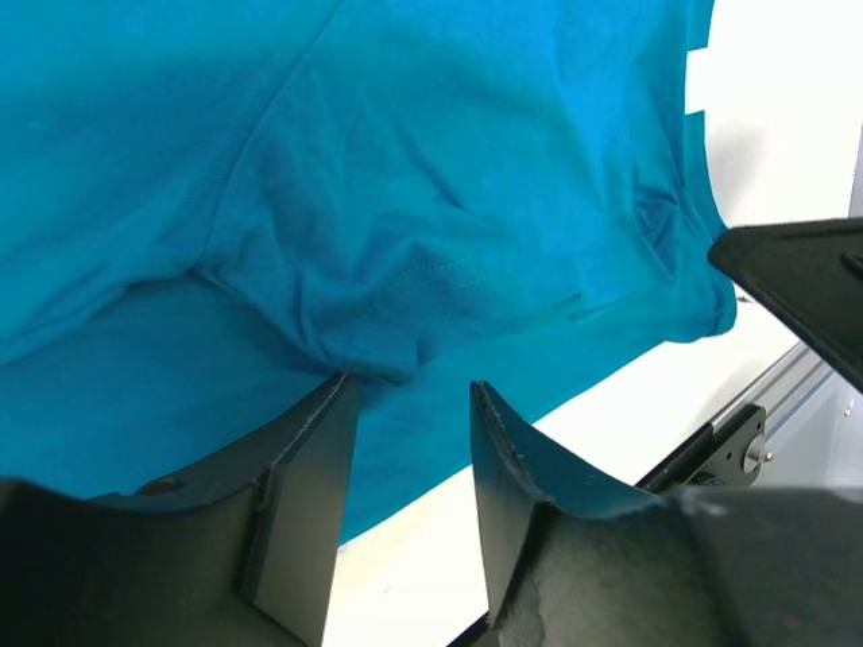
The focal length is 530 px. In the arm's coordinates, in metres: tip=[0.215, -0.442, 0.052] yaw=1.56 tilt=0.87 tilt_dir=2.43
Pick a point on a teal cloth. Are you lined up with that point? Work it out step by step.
Teal cloth: pixel (264, 196)
Spot straight below the gripper: (383, 376)
Error right in the picture ~ -0.032 m
Error up in the picture ~ 0.053 m
Picture right, in the arm's axes = (cos(yaw), sin(yaw)) = (cos(1.56), sin(1.56)) = (0.011, 1.000)
Picture up, in the arm's axes = (-sin(yaw), cos(yaw)) = (-1.000, 0.011)
Move = error right * picture right + error up * picture up = -0.032 * (0.011, 1.000) + 0.053 * (-1.000, 0.011) = (-0.053, -0.031) m
Goal = tip + move = (0.215, -0.442) + (-0.053, -0.031) = (0.162, -0.473) m
Distance to move = sqrt((-0.053)**2 + (-0.031)**2) = 0.061 m
Lined up (within 0.02 m)? 0.061 >= 0.02, so no
